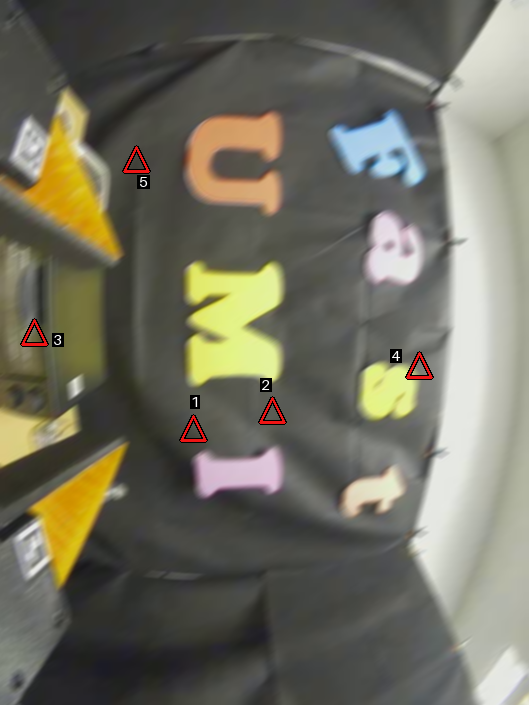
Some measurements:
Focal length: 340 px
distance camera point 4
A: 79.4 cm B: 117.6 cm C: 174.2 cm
B
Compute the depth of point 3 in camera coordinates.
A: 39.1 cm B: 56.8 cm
A
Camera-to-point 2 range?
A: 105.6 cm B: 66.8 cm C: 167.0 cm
A
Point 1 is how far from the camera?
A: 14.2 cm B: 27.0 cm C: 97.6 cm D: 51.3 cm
C
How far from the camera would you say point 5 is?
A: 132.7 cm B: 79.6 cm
B
